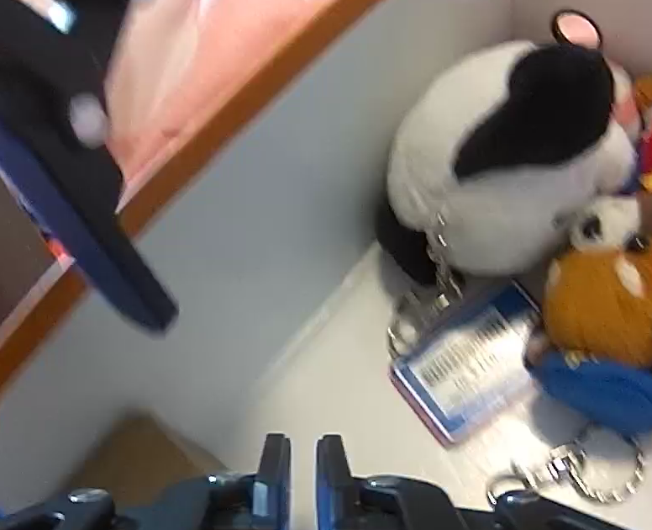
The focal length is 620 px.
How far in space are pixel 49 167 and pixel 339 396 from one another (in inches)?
6.02

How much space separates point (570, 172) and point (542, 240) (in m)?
0.025

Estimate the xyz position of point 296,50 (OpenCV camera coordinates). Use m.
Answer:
(-0.008, -0.058, 0.165)

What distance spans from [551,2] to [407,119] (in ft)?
0.288

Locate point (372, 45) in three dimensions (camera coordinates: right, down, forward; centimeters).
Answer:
(1.5, -6.8, 18.8)

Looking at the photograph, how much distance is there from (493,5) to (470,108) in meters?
0.076

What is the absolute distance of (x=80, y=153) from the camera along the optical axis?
0.361 ft

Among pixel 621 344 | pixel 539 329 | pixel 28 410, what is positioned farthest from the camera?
pixel 539 329

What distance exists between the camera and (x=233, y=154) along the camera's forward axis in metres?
0.166

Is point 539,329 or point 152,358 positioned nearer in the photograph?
point 152,358

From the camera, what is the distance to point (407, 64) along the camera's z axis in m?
0.208

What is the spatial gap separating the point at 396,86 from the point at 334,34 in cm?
4.2

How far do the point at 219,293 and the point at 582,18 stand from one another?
17.9cm

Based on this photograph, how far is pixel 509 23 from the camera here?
0.823ft

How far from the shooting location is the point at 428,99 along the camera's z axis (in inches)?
8.16

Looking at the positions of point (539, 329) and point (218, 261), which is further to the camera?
point (539, 329)

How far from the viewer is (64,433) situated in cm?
16.4

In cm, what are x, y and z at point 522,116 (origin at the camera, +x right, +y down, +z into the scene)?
(5.6, -4.3, 17.2)

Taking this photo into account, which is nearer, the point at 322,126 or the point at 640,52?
the point at 322,126

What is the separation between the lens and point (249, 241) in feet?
0.620

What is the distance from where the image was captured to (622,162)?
0.193 meters

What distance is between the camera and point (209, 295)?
0.186 meters

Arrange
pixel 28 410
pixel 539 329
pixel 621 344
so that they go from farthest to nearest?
pixel 539 329 → pixel 621 344 → pixel 28 410
